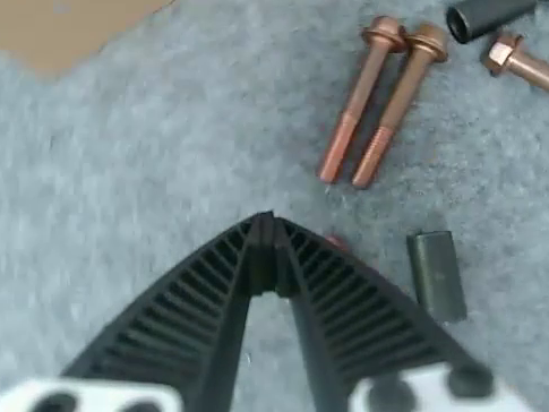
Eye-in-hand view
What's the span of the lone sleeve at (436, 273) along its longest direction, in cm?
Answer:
About 3.4cm.
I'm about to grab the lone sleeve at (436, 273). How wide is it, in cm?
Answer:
Just about 1.8cm.
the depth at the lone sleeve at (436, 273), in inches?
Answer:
Looks like 7.8in.
